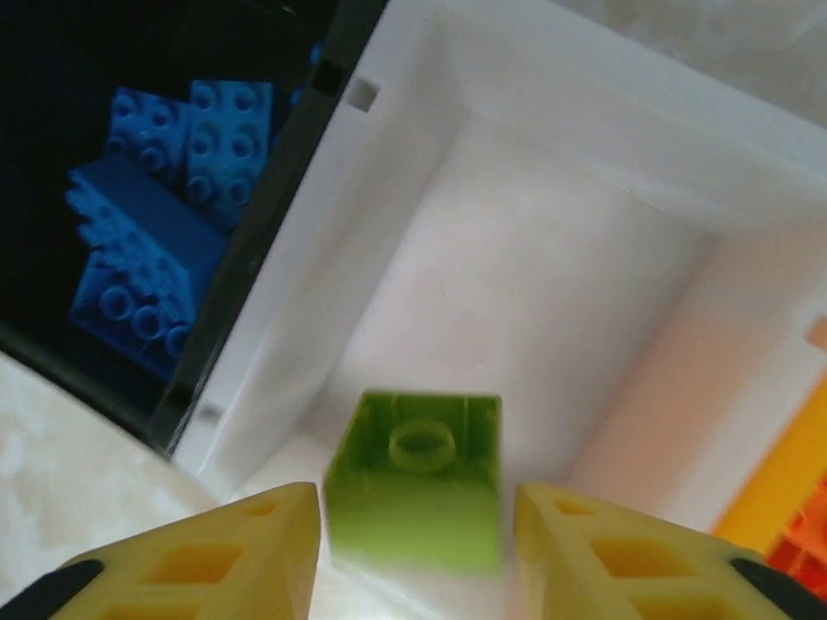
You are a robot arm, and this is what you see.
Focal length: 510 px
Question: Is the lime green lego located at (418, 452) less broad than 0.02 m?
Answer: No

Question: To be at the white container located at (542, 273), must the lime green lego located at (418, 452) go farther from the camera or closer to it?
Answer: Farther

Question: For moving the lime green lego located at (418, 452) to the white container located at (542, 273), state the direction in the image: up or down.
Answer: Up

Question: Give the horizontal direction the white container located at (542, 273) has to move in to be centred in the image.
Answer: Left

